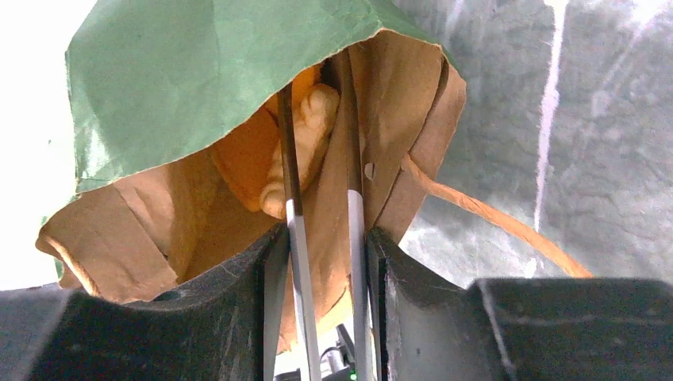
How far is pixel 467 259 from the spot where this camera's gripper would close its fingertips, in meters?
0.083

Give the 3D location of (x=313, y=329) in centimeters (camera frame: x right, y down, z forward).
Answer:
(-1.1, 5.6, 13.5)

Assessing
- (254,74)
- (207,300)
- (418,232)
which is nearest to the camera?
(207,300)

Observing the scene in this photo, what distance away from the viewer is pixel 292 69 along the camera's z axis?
11.5cm

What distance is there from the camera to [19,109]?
0.478m

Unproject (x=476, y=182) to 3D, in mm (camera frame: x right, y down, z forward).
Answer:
(63, -3, 162)

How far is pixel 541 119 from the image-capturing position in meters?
0.120

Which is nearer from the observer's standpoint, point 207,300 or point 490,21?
point 207,300

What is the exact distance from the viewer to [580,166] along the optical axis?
110mm

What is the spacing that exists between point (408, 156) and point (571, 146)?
0.175 ft

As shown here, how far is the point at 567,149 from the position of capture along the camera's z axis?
0.372 feet

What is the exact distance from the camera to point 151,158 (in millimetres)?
122

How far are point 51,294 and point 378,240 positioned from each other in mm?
94

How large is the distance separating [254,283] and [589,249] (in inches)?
4.29

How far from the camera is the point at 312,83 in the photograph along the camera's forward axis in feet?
0.522

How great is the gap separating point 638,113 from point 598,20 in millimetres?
28

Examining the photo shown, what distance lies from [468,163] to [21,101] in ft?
1.992

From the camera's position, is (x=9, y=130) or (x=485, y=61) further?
(x=9, y=130)

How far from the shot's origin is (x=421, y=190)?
0.434ft

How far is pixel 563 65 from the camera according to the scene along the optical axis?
0.353 feet

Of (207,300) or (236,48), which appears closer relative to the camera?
(207,300)

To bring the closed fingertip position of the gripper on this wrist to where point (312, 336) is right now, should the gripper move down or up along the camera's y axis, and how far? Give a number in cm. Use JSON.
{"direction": "down", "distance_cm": 3.9}

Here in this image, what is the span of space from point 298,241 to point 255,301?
0.047 meters

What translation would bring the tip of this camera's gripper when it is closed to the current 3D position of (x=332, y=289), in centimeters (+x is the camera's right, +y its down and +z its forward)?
(0.1, 2.7, 0.7)

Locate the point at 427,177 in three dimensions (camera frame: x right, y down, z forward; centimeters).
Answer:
(3.2, -0.4, 13.1)

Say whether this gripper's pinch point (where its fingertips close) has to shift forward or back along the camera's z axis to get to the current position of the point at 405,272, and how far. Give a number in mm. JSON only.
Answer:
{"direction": "back", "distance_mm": 60}

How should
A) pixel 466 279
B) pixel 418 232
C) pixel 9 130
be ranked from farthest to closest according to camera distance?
pixel 9 130 > pixel 418 232 > pixel 466 279
